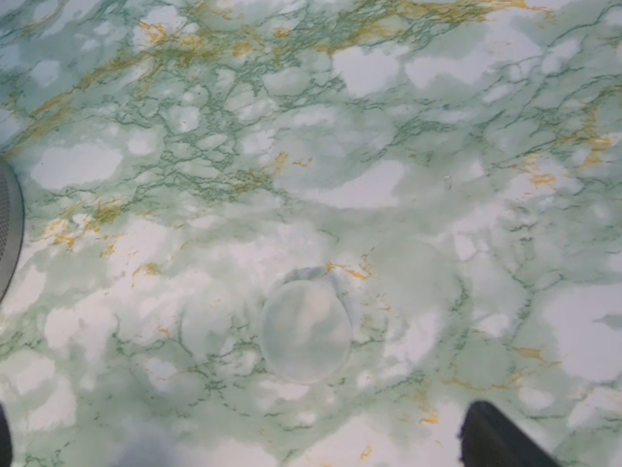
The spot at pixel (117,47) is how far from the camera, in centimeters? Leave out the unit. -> 40.4
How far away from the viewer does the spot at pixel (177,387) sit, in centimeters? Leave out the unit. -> 32.1
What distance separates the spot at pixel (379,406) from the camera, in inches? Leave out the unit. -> 12.1
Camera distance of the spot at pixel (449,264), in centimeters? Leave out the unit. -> 32.4
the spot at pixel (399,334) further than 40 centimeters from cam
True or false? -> False
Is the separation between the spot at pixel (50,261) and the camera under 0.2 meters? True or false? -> False
